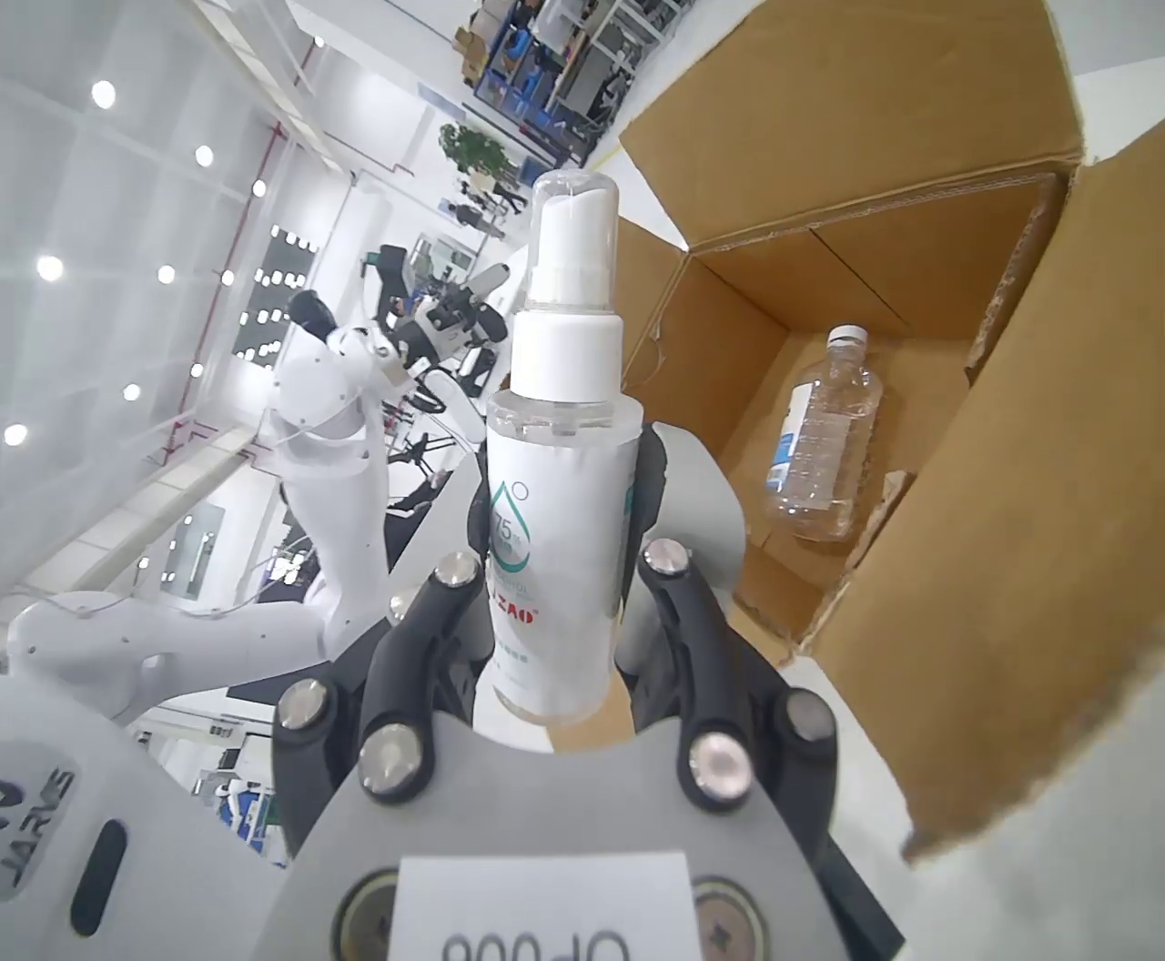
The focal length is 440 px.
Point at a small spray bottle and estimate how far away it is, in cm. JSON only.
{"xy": [564, 431], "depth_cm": 9.7}
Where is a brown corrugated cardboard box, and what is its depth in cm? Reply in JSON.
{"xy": [876, 165], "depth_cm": 20.3}
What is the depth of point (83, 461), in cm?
491.7
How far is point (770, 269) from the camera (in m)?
0.339
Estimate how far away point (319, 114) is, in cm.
565.6
